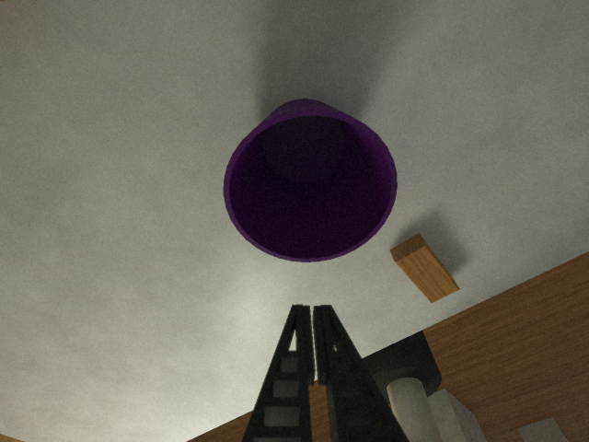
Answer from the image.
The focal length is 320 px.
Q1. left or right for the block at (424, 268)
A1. right

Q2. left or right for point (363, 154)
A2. right

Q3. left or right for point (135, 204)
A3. left

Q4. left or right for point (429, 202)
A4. right

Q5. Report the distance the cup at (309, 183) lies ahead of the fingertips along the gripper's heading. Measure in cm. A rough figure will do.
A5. 15

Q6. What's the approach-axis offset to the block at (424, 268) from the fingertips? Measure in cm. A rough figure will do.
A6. 14

